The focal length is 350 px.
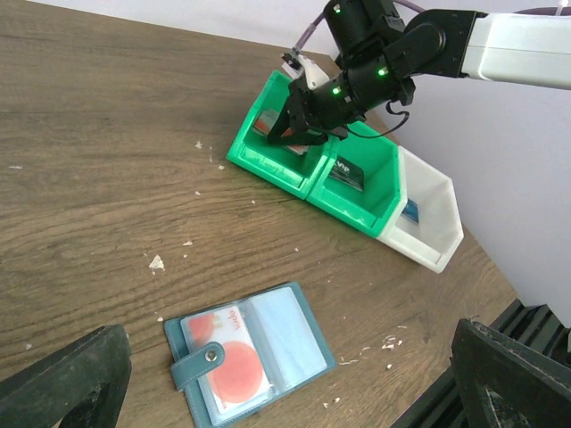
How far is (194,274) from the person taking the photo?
1.208 ft

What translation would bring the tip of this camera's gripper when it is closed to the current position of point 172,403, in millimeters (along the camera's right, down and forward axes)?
(-98, 122, 195)

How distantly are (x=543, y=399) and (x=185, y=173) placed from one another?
0.428m

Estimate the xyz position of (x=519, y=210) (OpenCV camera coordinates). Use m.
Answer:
(0.458, -0.012, 0.688)

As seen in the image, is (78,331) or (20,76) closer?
(78,331)

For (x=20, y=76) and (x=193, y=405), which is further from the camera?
(x=20, y=76)

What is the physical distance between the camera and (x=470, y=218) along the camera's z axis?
0.760 m

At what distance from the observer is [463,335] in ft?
0.294

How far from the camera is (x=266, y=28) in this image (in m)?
0.738

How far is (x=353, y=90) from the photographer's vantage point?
403 millimetres

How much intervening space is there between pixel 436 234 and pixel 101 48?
580 mm

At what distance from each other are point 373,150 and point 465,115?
0.285 m

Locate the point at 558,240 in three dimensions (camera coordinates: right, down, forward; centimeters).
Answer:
(50.7, 4.4, 65.1)

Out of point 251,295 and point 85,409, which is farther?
point 251,295

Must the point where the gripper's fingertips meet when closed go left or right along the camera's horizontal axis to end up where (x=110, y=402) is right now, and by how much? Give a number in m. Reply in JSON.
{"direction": "left", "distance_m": 0.045}

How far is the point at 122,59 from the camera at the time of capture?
51.1 cm

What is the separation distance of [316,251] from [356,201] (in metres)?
0.145

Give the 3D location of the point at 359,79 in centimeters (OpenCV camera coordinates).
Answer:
(7.9, -15.5, 39.4)

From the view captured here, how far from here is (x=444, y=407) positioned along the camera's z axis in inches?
16.72

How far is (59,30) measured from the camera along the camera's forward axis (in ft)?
1.587

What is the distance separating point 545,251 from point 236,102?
0.642m

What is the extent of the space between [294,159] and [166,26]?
34.9 centimetres

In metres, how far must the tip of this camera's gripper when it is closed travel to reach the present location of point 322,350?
0.306

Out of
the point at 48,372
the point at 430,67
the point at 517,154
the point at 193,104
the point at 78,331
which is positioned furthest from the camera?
the point at 517,154

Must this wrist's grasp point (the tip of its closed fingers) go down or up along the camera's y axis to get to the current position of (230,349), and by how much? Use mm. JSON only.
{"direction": "down", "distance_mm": 90}

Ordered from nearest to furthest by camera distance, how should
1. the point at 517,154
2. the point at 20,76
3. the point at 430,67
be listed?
the point at 430,67, the point at 20,76, the point at 517,154

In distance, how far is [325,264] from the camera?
46.7cm
